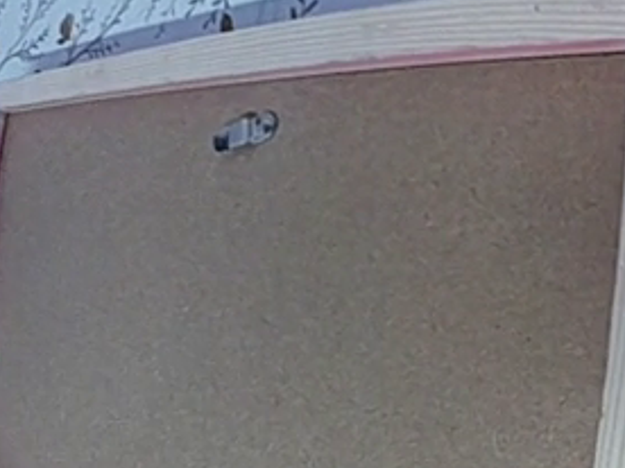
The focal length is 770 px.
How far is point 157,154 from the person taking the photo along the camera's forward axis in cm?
26.0

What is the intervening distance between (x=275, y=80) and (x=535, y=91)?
0.279 ft

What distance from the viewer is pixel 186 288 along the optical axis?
0.240 m

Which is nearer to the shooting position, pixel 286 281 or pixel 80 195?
pixel 286 281

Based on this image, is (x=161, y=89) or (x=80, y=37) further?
(x=80, y=37)

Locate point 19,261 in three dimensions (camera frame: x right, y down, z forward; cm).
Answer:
(-13.0, 1.3, 32.7)

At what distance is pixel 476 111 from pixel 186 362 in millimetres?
120

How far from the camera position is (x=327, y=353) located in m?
0.196

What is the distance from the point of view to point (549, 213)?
0.159m

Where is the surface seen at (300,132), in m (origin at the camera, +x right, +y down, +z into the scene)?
(-0.004, -0.028, 0.214)

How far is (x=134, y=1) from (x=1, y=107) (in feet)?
0.312

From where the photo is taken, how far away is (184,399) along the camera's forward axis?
0.235 meters

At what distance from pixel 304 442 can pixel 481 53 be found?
0.108 m

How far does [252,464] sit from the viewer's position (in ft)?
0.692

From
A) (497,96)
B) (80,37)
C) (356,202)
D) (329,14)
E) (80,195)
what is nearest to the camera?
(497,96)

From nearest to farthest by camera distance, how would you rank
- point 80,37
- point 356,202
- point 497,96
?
point 497,96, point 356,202, point 80,37

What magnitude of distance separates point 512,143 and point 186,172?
116 mm

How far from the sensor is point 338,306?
0.196 m

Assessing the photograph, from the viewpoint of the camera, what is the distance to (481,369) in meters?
0.166

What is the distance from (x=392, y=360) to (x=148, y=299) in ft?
0.336

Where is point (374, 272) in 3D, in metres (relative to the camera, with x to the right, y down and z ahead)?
(0.015, 0.009, 0.191)

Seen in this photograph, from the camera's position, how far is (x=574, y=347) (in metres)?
0.151
